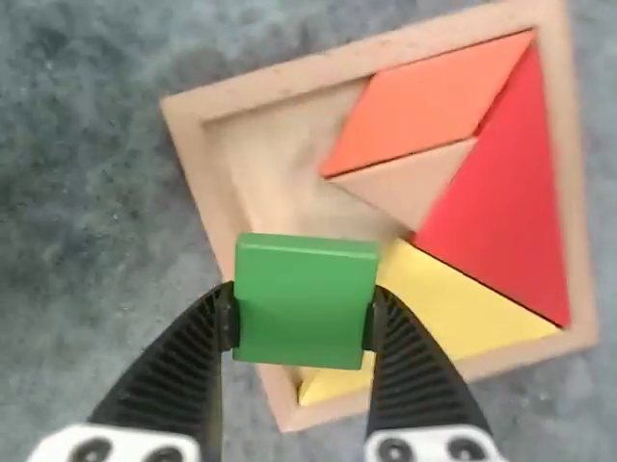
Give the 3D distance separating the small pale wooden triangle @ <405, 183> and the yellow triangle @ <444, 307>.
About 48 millimetres.
Which is further off, the green square block @ <304, 299> or the yellow triangle @ <444, 307>?
The yellow triangle.
Estimate, in the real 3D scene, the distance from the green square block @ <304, 299> to the large red triangle @ <507, 220>.
About 75 millimetres.
